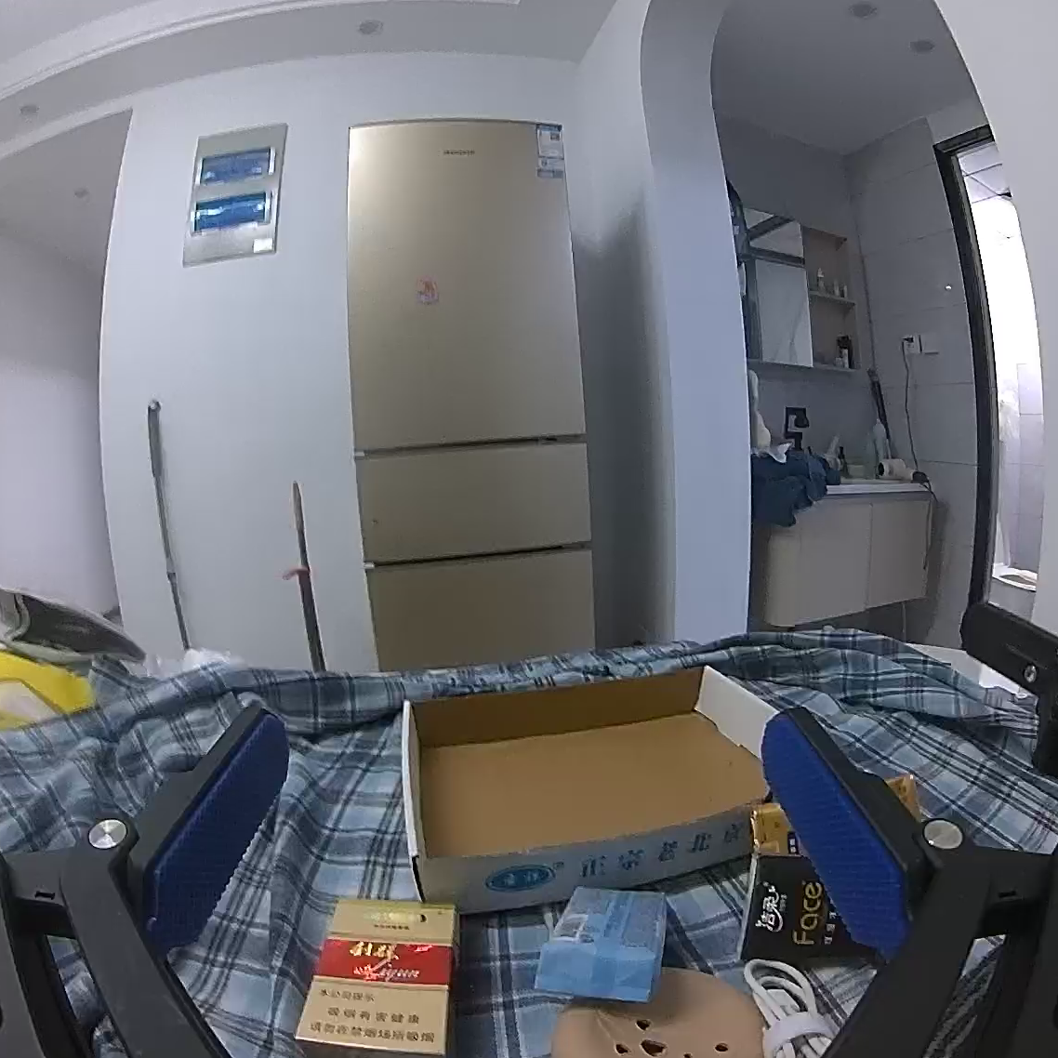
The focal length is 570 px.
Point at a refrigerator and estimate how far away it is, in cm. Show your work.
Position in the image: (462, 314)
Opposite edges: (351, 399), (581, 383)
Size in pixels = sqrt((581 - 351)**2 + (399 - 383)**2) = 231 px
True size ~ 51.9 cm
Distance from the camera = focal length * true size / size in pixels = 570 * 51.9 / 231 = 128.1 cm
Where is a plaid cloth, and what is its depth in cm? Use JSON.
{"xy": [943, 733], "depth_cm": 33.0}
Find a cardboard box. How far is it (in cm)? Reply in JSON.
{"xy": [375, 1011], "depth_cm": 15.4}
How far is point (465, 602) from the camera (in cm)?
129.5
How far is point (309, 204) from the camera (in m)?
1.50
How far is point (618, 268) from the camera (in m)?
1.60
